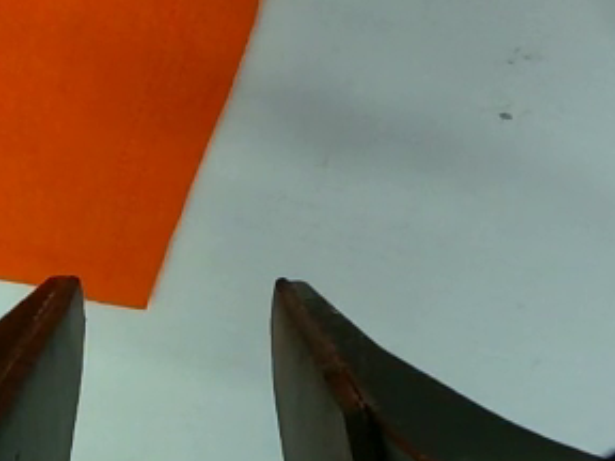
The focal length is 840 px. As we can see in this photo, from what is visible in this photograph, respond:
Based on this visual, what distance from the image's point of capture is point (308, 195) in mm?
243

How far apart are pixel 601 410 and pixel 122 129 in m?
0.190

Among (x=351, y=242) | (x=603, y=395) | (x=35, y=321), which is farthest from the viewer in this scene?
(x=603, y=395)

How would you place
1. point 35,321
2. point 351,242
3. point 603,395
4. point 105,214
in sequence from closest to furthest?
point 35,321, point 105,214, point 351,242, point 603,395

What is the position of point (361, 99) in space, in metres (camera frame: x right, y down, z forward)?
(0.014, -0.036, 0.234)

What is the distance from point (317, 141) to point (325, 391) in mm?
149

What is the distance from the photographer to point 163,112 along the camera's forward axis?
0.220 metres

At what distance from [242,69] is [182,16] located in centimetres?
2.2

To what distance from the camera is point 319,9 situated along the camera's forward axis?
219 mm

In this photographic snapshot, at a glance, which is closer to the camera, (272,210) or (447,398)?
(447,398)

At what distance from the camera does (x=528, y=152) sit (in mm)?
253

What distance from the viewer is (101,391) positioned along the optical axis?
0.840 feet

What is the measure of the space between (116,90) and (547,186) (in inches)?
5.11

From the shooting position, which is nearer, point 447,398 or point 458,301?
point 447,398

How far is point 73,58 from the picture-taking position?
0.682ft

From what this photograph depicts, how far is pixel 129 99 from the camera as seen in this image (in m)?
0.216

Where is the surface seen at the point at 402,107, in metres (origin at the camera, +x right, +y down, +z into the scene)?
(0.026, -0.034, 0.238)

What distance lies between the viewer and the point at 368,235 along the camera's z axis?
9.98 inches

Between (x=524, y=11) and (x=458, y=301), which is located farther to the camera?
(x=458, y=301)

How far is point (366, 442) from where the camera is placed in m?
0.078

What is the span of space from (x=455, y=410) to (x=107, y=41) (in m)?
0.151

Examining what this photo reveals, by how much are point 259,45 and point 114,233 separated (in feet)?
0.217

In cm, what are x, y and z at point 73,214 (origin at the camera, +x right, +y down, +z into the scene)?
(-6.5, -0.4, 22.7)
